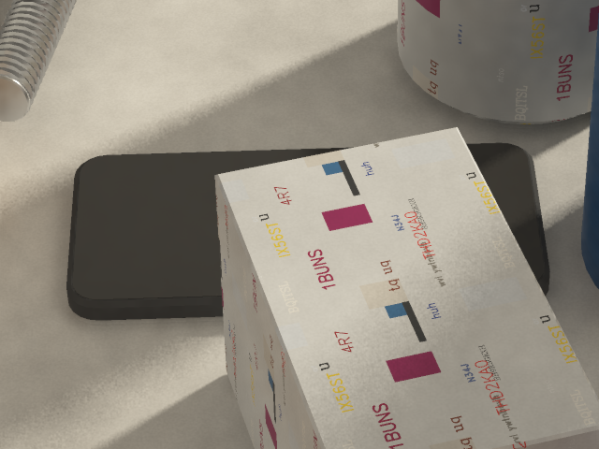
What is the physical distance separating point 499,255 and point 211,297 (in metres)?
0.120

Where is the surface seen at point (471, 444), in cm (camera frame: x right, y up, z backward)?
(4.1, -5.2, -56.4)

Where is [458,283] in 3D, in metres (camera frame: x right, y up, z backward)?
(0.041, -0.015, -0.605)

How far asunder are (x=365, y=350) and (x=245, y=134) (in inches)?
7.74

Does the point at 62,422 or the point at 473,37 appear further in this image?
the point at 473,37

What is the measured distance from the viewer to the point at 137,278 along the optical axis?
710 millimetres

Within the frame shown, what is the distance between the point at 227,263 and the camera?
648 mm

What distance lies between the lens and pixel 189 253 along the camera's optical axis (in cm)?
71.8

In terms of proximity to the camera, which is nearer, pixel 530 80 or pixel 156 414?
pixel 156 414

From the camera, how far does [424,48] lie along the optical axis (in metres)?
0.766

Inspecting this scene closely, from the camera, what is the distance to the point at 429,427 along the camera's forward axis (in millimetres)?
569

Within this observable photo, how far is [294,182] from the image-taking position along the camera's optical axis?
636 millimetres

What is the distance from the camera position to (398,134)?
77.1 centimetres

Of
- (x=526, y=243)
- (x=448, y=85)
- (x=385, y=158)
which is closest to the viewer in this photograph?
(x=385, y=158)

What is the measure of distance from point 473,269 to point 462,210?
0.076 feet

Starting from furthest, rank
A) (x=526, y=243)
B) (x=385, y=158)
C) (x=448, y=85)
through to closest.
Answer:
(x=448, y=85) > (x=526, y=243) > (x=385, y=158)

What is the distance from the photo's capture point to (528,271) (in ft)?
1.995

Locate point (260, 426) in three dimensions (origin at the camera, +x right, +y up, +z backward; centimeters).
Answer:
(-1.1, -5.5, -64.9)

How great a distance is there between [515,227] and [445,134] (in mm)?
82

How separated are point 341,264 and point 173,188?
0.458 feet

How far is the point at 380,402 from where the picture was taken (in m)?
0.575
